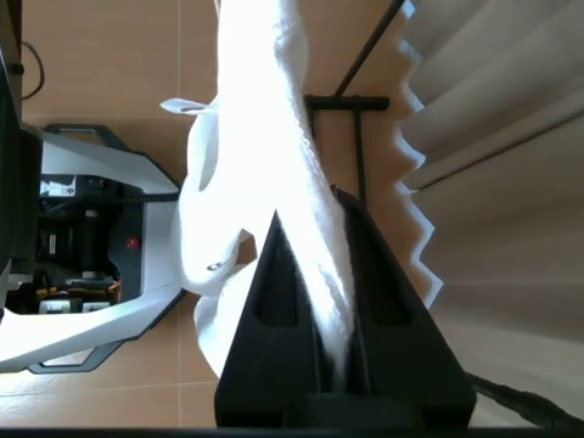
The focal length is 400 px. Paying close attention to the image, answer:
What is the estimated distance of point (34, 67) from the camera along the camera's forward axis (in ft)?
3.816

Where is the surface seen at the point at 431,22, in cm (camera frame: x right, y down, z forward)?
(42.1, -59.6, 119.1)

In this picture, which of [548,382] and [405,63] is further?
[405,63]

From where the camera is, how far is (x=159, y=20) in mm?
1242

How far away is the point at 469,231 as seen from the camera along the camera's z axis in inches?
43.63

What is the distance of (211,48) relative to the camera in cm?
126.3

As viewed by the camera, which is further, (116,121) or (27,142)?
(116,121)

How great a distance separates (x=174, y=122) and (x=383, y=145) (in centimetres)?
68.3

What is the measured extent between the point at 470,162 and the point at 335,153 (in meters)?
0.423

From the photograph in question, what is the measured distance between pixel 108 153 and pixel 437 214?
38.36 inches

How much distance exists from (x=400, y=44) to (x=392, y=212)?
59.2cm

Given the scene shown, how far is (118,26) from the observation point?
3.993ft

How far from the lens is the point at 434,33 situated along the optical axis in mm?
1194

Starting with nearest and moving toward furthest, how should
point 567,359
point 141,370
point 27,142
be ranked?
point 27,142 < point 567,359 < point 141,370

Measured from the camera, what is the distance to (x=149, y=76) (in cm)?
121.8

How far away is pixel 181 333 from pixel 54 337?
358mm

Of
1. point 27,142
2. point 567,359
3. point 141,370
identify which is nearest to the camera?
point 27,142

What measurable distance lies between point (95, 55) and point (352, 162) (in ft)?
2.857

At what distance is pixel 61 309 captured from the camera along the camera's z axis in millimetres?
945

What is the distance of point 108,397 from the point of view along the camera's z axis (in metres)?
1.112

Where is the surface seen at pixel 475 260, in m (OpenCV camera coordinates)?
(0.509, 0.118, 1.098)

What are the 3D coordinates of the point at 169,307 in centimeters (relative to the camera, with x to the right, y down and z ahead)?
(-30.1, 21.6, 95.7)
